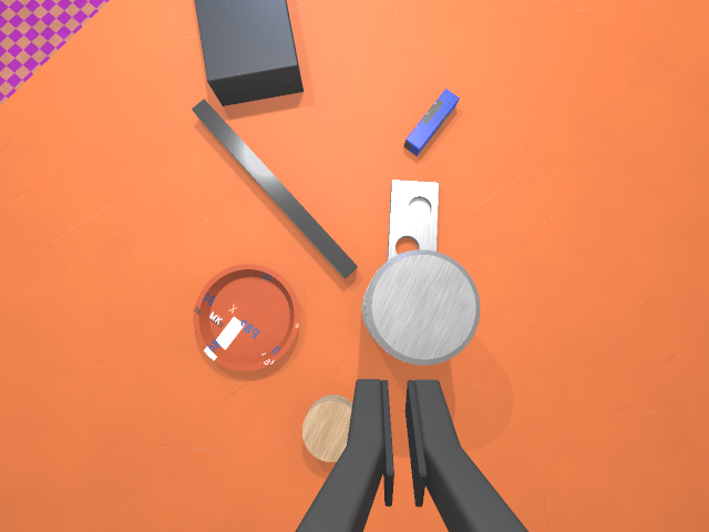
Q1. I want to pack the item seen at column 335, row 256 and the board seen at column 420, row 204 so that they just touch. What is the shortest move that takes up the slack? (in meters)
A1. 0.027m

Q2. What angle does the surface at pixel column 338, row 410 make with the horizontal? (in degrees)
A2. 0 deg

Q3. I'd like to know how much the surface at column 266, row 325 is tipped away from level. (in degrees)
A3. 0 deg

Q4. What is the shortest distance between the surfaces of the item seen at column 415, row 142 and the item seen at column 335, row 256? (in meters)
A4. 0.111m

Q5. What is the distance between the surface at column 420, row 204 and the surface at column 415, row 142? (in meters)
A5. 0.056m

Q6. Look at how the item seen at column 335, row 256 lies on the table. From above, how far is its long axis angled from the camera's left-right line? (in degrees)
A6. 48 deg

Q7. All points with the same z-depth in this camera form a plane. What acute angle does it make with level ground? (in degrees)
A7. 7 deg

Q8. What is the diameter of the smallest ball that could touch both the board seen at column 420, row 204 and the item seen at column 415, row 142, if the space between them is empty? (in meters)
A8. 0.027m

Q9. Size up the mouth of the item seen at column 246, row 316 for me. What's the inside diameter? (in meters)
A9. 0.083m

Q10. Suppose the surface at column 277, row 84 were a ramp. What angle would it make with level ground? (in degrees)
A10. 90 deg

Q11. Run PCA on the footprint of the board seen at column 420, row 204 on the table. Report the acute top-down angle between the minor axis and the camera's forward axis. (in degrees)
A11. 86 deg

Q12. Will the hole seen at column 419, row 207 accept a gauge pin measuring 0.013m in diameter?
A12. yes

